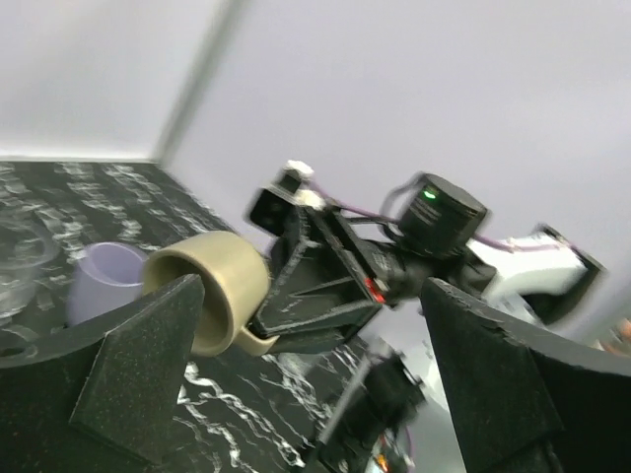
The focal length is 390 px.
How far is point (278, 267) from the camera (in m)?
0.301
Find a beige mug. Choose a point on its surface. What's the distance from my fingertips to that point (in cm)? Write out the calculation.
Where the fingertips would meet: at (311, 290), depth ≈ 14.9 cm
Beige mug: at (231, 266), depth ≈ 21.0 cm
Ahead = object depth - fingertip depth = 21.0 - 14.9 = 6.1 cm
Right of the fingertips ≈ -4.5 cm
Down from the fingertips ≈ -0.5 cm
Total distance = sqrt(ahead^2 + right^2 + down^2) = sqrt(6.1^2 + (-4.5)^2 + (-0.5)^2) = 7.6 cm
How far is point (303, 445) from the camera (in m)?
0.536
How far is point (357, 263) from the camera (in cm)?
28.1
